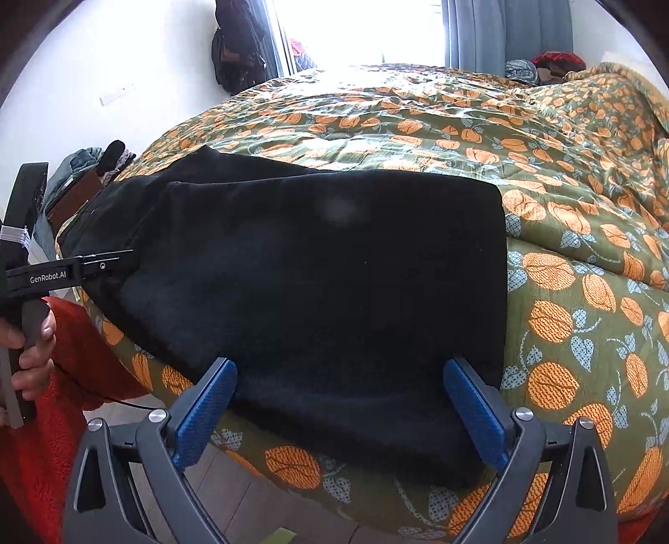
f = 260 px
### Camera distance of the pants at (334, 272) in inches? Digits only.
5.0

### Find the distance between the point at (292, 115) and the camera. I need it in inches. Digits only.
15.2

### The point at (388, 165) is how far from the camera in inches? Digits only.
8.4

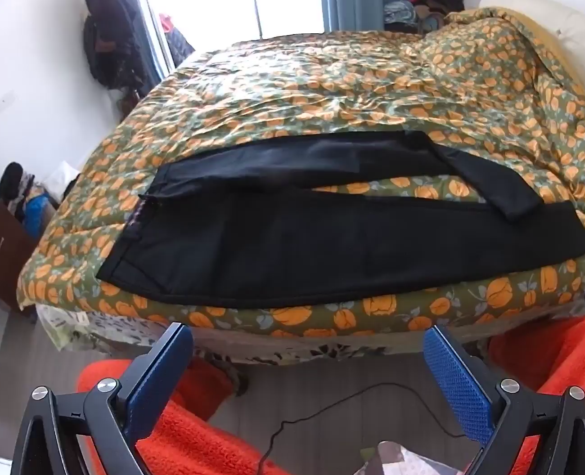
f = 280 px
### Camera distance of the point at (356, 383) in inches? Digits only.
26.5

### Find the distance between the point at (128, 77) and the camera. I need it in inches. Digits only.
71.9

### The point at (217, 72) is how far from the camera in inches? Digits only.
43.0

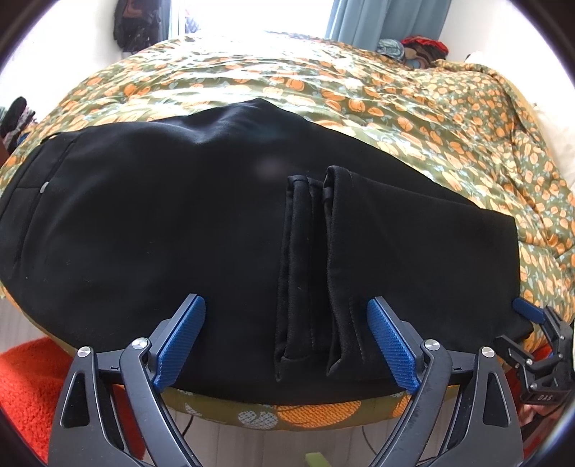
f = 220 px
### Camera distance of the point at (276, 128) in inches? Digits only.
6.8

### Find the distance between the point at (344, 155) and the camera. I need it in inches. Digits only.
7.0

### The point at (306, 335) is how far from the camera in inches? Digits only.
3.9

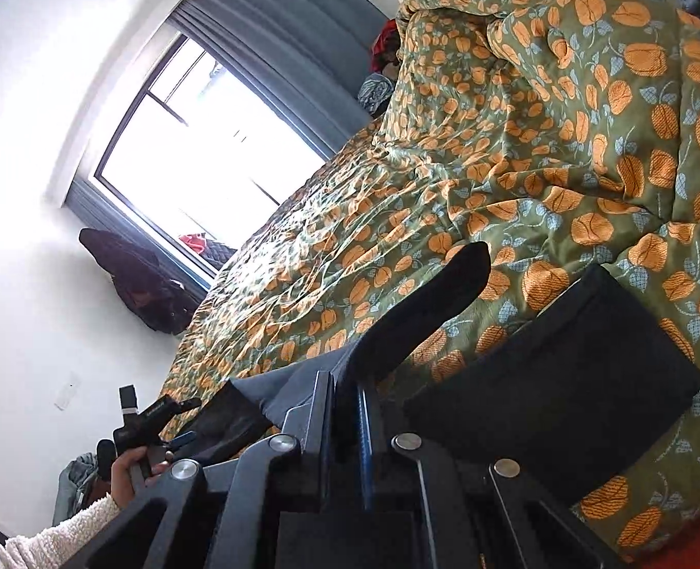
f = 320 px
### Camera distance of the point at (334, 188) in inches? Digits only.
43.2

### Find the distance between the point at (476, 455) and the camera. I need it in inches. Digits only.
6.7

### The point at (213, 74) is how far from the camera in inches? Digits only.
81.4

